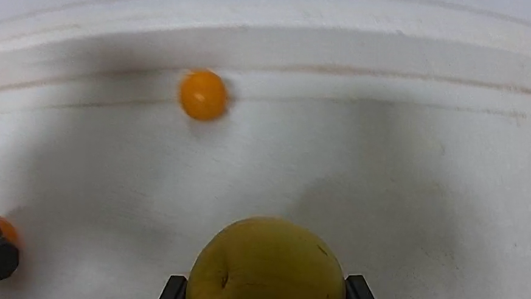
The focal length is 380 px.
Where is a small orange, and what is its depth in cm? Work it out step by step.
Pixel: (201, 89)
Edge pixels: (203, 70), (203, 120)
Apparent size = 120 − 70 = 50 px
Actual size ≈ 3.3 cm
Depth = focal length × actual size ÷ apparent size = 380 × 3.3 ÷ 50 = 25.1 cm
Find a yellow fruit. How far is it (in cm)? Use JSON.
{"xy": [265, 290], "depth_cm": 9.5}
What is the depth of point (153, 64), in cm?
26.4
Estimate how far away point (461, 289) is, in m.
0.200
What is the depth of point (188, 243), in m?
0.214
